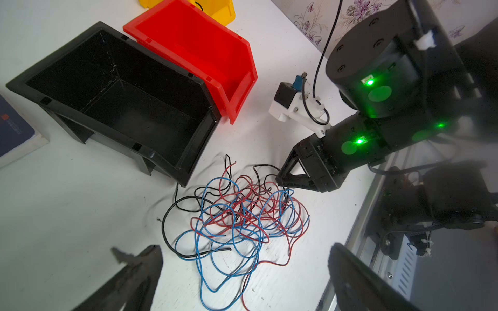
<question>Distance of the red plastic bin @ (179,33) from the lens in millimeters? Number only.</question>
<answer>317</answer>
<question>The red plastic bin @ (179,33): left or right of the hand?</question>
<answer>left</answer>
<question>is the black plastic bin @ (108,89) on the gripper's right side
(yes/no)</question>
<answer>No.</answer>
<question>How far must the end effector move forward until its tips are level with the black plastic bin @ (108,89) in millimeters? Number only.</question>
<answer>211</answer>
